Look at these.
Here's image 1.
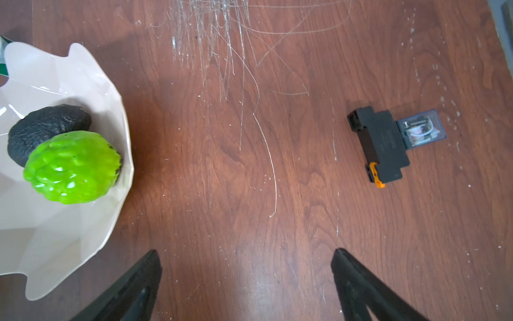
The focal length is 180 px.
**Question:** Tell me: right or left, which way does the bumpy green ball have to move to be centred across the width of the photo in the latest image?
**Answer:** right

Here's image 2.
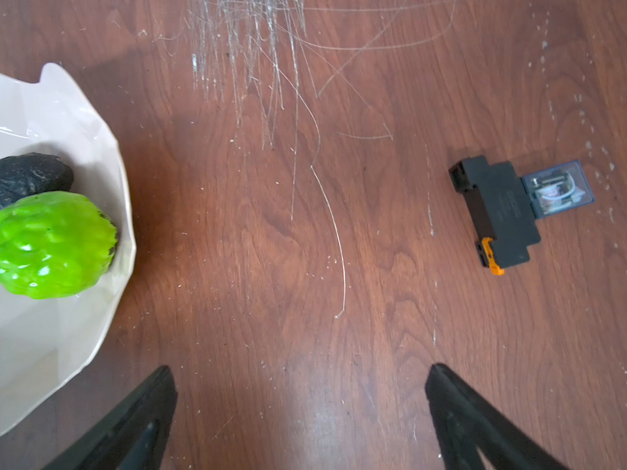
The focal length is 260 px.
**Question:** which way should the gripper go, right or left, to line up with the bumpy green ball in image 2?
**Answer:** left

